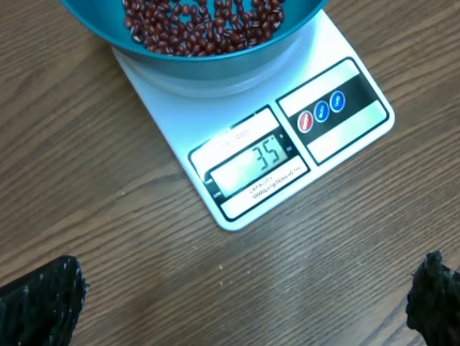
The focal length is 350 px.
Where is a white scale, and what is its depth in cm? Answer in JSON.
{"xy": [258, 138], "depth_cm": 24.3}
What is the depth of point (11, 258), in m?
0.238
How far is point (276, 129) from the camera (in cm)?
24.5
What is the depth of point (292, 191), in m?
0.241
